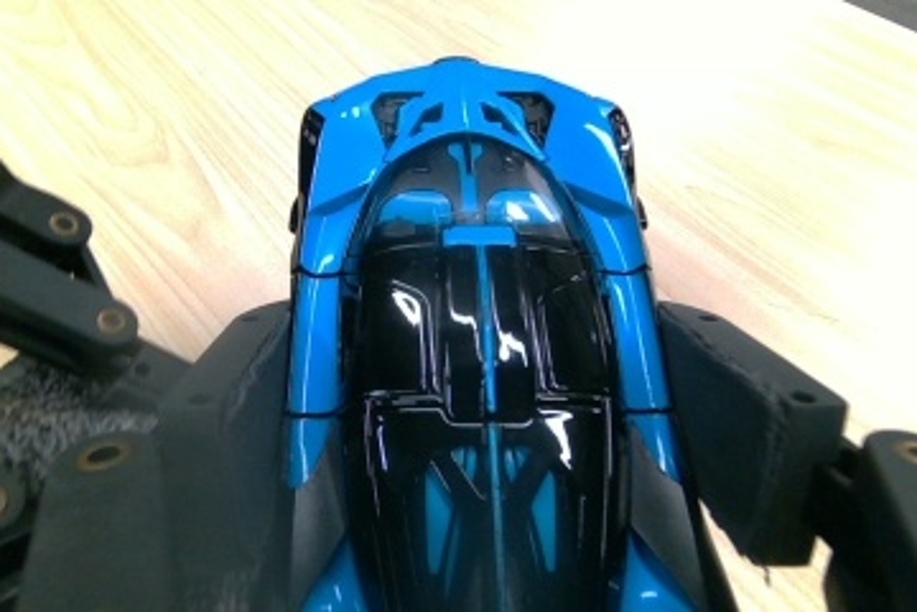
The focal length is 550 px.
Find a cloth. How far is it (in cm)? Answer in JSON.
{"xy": [24, 409], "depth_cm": 10.2}
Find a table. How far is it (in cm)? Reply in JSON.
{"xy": [801, 164], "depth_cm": 24.8}
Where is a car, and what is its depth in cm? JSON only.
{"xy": [482, 355], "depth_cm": 7.8}
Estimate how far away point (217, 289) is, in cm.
22.6
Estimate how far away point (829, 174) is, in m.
0.245
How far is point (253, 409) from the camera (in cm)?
7.0
